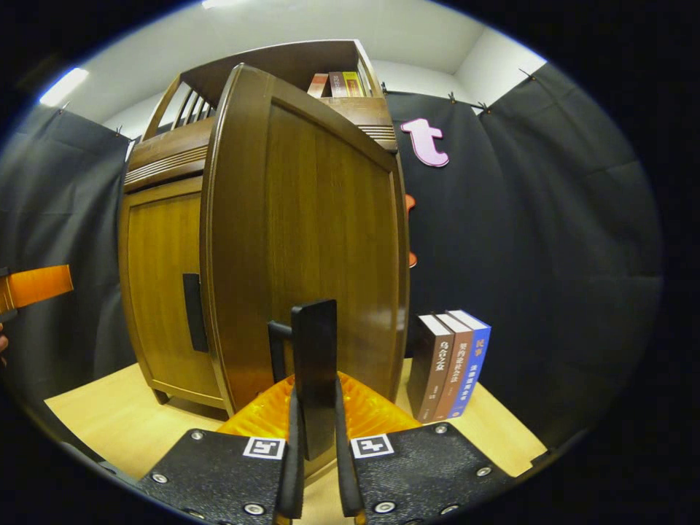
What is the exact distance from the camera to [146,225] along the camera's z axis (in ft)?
1.086

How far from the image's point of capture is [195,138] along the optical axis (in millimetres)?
336

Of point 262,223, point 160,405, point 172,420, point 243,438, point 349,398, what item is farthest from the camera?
point 160,405

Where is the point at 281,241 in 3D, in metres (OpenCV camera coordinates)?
(-0.048, -0.017, 0.159)

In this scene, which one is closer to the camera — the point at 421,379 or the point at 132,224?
the point at 132,224

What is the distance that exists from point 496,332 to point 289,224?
108.7cm

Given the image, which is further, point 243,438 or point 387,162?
point 387,162

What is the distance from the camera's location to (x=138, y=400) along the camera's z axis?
34.1 cm

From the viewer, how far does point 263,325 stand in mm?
142

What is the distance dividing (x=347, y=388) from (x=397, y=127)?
109.5 centimetres

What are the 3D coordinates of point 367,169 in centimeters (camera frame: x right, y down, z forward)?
(2.7, -13.7, 28.3)

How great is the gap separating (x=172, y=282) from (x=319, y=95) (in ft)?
2.179

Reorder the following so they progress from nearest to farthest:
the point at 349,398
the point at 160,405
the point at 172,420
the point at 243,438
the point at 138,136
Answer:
the point at 243,438 → the point at 349,398 → the point at 172,420 → the point at 160,405 → the point at 138,136

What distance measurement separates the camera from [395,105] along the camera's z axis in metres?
0.871

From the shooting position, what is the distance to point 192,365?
0.354 metres

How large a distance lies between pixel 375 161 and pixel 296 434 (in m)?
0.332

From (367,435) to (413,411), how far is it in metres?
0.544

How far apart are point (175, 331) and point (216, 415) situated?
311 millimetres

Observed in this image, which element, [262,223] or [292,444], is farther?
[262,223]

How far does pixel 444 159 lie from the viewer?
884 millimetres

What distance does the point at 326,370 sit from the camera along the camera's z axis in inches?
4.74

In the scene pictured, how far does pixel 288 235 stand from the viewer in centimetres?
16.4

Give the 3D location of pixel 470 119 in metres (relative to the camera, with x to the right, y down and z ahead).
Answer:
(0.690, -0.844, 0.890)
